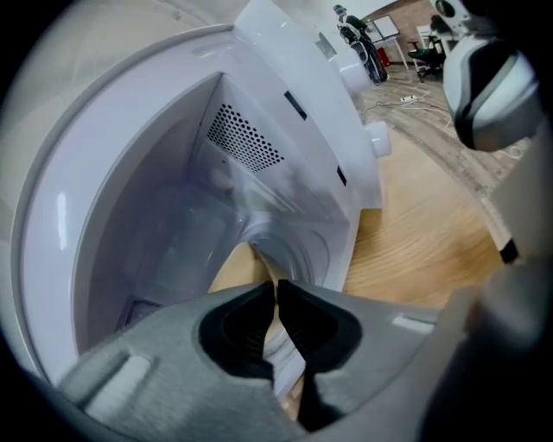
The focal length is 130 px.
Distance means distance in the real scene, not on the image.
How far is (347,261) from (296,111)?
0.534 ft

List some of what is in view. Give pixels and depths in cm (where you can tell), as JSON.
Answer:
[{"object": "white microwave", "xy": [285, 129], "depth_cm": 7.1}, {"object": "wooden worktop", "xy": [415, 233]}]

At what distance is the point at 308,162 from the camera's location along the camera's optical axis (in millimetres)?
87

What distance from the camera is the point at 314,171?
93 mm

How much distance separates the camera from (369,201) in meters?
0.148

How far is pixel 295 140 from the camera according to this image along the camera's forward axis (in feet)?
0.254

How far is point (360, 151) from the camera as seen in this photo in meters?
0.095

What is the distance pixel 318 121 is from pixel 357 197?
0.105 m

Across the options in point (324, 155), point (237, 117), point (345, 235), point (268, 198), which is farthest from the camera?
point (268, 198)

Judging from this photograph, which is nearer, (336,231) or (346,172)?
(346,172)

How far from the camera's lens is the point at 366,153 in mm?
95

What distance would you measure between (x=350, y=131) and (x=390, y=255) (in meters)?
0.153

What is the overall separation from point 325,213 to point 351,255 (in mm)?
64

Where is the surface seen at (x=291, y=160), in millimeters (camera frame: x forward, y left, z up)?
(90, -12, 43)

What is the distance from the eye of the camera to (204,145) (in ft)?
0.358

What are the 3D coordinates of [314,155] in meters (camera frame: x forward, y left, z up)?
(0.091, -0.030, 0.047)

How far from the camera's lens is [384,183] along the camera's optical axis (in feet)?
0.569

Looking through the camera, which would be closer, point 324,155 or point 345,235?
point 324,155
